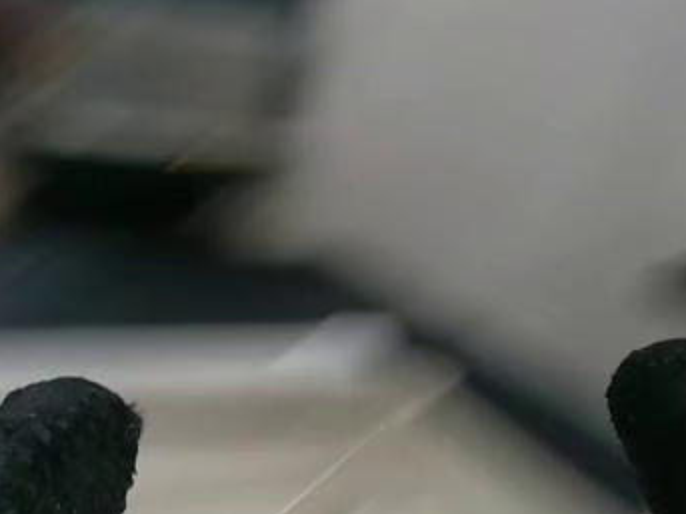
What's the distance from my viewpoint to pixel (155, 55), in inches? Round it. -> 35
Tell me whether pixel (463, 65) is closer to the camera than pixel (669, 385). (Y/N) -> N.
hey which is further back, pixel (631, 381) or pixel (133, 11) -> pixel (133, 11)
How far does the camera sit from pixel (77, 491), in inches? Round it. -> 3
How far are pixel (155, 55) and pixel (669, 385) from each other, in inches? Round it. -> 34
